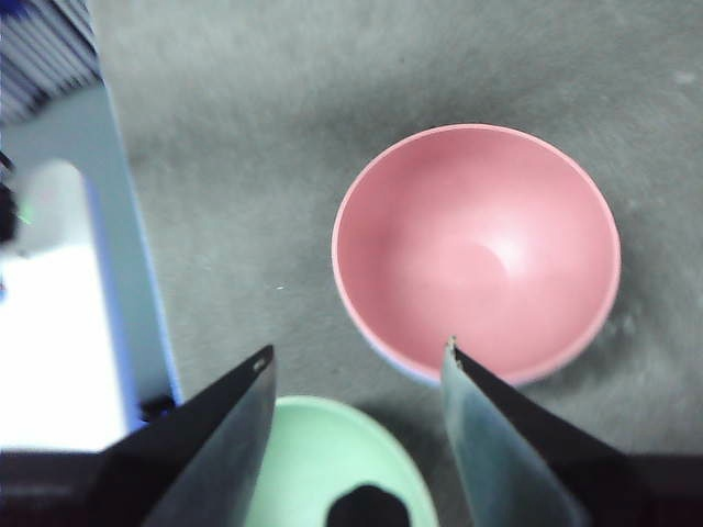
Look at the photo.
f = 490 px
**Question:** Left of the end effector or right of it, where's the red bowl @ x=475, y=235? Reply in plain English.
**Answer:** Looks like right.

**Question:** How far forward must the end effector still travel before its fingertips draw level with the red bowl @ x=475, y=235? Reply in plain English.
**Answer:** The red bowl @ x=475, y=235: 8.3 inches.

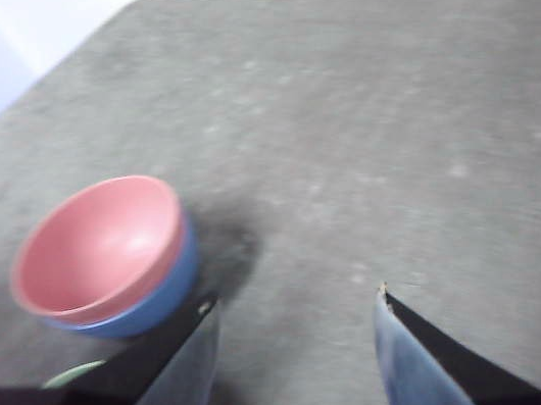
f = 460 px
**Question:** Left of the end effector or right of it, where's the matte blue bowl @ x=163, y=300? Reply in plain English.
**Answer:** Looks like left.

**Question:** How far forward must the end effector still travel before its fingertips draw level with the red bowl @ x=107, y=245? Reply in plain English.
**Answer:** The red bowl @ x=107, y=245: 12.0 inches.

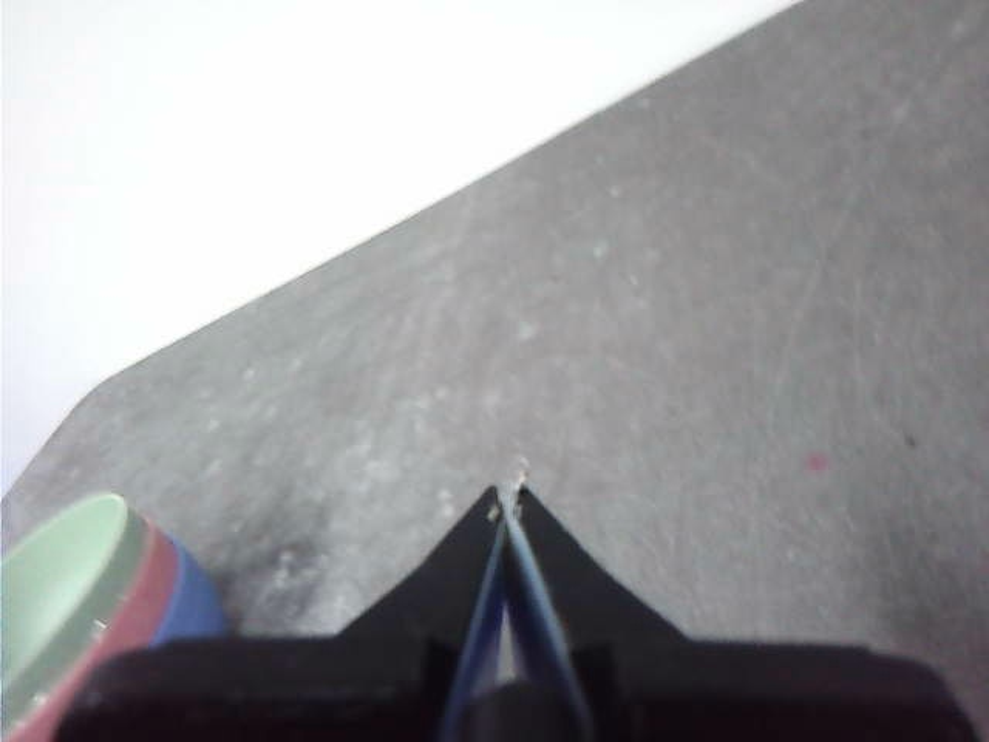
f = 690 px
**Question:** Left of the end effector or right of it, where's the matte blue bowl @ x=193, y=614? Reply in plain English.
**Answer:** Looks like left.

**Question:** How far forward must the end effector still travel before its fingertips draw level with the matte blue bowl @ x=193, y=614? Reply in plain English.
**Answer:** The matte blue bowl @ x=193, y=614: 7.4 inches.

